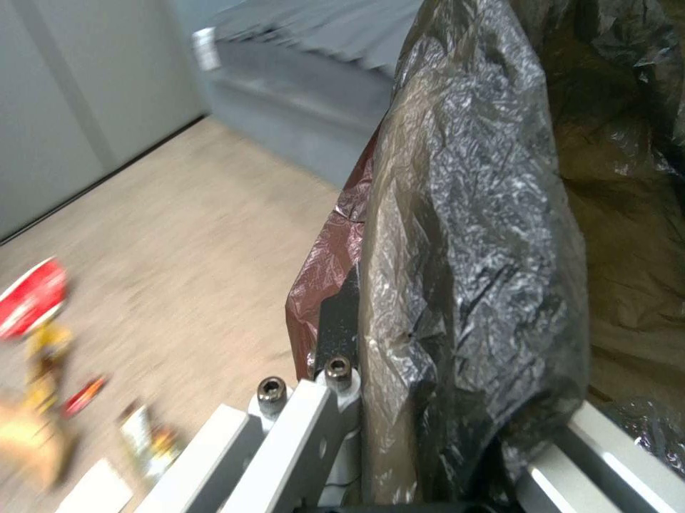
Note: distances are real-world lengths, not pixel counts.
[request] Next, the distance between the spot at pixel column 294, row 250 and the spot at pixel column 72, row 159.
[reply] 36.0 inches
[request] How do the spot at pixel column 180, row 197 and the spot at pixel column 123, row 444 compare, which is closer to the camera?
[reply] The spot at pixel column 123, row 444
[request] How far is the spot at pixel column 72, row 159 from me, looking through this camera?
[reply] 47.3 inches
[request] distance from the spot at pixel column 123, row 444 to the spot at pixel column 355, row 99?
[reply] 24.8 inches
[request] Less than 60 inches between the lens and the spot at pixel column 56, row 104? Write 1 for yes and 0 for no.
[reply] 1
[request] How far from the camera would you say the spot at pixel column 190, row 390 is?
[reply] 26.4 inches
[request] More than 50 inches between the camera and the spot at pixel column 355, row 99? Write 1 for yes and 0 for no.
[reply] 0
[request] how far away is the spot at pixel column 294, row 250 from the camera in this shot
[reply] 34.2 inches
